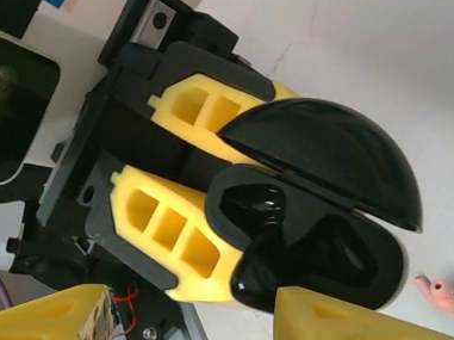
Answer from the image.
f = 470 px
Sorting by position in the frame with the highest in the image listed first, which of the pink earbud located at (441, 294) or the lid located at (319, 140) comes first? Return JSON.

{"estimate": "the lid"}

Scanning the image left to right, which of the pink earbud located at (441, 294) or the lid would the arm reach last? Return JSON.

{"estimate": "the pink earbud"}

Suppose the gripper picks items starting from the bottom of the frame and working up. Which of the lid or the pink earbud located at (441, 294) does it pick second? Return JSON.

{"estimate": "the lid"}

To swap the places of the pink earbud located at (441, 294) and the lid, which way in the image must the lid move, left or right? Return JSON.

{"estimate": "right"}

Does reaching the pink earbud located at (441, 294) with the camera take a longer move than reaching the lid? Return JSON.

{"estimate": "yes"}

